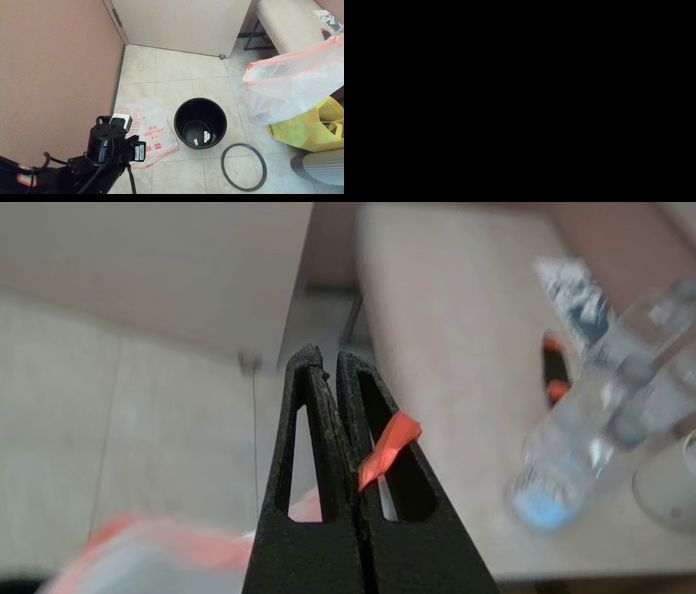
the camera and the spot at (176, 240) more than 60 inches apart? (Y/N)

N

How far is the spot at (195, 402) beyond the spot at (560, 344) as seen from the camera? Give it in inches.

Depth difference is 8.0 inches.

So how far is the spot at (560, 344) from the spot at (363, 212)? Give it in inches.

Around 16.1 inches, point to point.

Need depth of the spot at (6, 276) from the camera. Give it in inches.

37.7 inches or so.

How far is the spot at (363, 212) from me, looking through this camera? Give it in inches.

About 36.2 inches.

